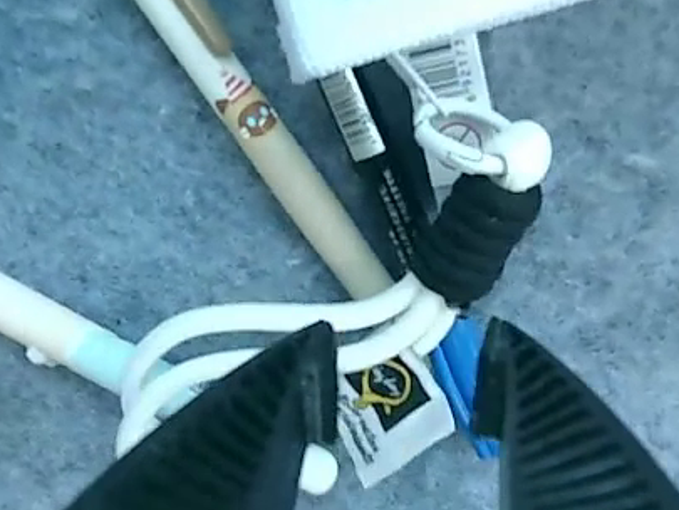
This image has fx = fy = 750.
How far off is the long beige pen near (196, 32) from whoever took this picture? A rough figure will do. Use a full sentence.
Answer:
The distance between the lens and the long beige pen near (196, 32) is 159 mm.
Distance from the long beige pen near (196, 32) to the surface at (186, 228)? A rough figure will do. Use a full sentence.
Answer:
The actual distance between the surface at (186, 228) and the long beige pen near (196, 32) is close to 49 mm.
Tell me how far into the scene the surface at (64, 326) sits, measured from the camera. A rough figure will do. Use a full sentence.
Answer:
The camera is separated from the surface at (64, 326) by 189 mm.
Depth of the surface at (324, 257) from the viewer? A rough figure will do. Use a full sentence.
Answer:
Seen from the camera, the surface at (324, 257) lies at a depth of 177 mm.
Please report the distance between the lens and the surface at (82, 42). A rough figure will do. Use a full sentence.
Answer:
Along the camera's viewing axis, the surface at (82, 42) is 171 mm out.
